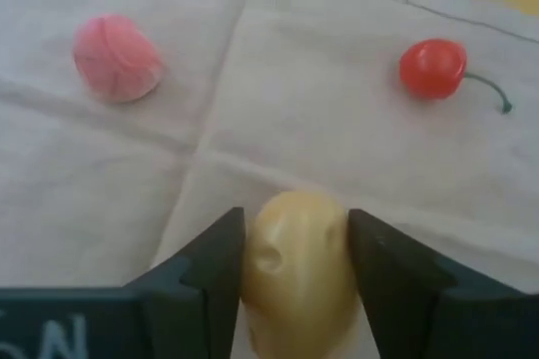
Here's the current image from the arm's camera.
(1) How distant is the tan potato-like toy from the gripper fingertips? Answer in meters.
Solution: Roughly 0.020 meters.
